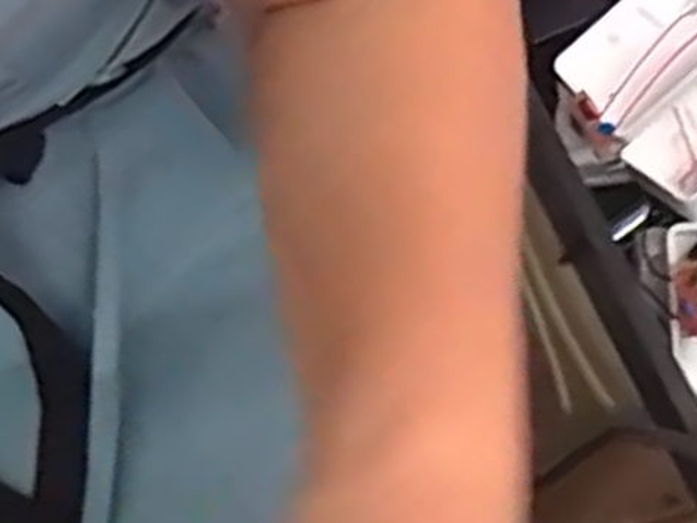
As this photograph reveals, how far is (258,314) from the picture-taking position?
431mm

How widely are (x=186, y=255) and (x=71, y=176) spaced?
0.181 feet

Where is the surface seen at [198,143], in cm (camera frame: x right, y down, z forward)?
(-5.5, -4.4, 41.3)

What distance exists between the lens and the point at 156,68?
1.345 feet

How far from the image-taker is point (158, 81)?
1.318 ft

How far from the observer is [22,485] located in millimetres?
490

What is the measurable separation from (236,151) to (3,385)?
0.145 m

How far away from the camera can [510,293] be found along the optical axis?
248 millimetres

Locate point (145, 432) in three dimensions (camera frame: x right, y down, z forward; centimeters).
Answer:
(-8.3, 7.0, 46.0)

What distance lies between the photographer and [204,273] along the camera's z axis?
43.2 centimetres

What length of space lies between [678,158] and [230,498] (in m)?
0.287

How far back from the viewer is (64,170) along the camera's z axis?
15.54 inches

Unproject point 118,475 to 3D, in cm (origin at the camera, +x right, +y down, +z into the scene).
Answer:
(-9.7, 9.0, 47.1)

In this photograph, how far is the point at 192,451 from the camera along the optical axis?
45.2cm

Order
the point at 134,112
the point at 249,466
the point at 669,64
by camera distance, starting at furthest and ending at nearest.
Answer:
the point at 669,64
the point at 249,466
the point at 134,112

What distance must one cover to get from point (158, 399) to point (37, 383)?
5.4 cm

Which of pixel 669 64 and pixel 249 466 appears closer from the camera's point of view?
pixel 249 466

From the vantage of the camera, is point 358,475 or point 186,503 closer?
point 358,475

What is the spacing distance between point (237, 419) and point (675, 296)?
22.3cm

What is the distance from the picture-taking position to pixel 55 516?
1.607 ft

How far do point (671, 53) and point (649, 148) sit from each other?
0.168 ft

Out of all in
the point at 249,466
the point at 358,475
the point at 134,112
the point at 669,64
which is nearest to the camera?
the point at 358,475
